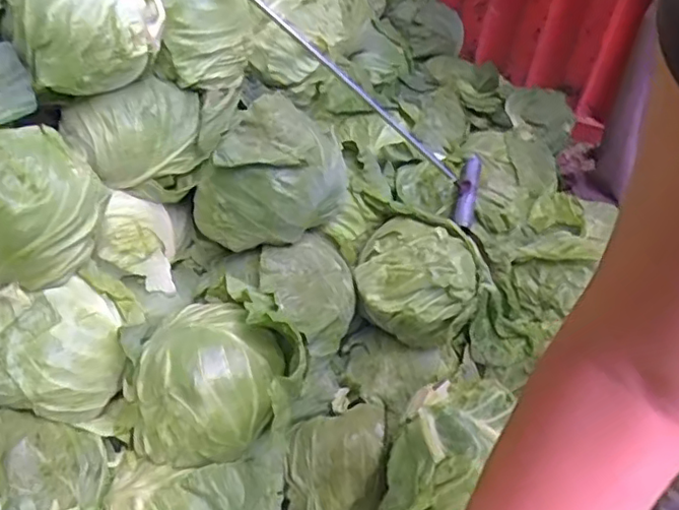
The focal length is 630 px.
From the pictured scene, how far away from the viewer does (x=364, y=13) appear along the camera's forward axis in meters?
1.062

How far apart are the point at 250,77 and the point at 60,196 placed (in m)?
0.331

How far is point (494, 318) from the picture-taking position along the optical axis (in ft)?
2.814

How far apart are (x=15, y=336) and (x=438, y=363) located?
50.4 centimetres

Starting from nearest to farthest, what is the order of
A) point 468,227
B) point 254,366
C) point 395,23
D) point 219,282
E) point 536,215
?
1. point 254,366
2. point 219,282
3. point 468,227
4. point 536,215
5. point 395,23

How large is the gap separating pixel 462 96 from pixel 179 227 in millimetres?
644

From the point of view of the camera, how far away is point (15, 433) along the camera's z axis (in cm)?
59.5

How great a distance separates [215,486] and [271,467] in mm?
144

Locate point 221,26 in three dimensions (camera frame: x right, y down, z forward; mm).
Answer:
(-136, -264, 723)

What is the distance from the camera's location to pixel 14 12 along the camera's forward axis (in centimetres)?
57.8

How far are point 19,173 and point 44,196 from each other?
3.0cm

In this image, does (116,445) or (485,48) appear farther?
(485,48)

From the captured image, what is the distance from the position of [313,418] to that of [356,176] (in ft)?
1.059

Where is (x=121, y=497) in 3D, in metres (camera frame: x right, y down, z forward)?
(-0.223, 0.247, 0.634)

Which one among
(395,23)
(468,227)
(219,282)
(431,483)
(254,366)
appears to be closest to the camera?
(431,483)

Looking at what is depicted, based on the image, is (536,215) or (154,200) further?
(536,215)

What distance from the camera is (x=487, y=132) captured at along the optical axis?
1.166m

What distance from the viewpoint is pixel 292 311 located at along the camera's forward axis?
0.708m

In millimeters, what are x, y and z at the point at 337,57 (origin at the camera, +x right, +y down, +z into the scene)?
(-4, -327, 1046)

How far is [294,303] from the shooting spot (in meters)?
0.714

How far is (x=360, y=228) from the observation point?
0.860 metres

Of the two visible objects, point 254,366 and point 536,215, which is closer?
point 254,366

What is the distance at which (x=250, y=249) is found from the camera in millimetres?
764
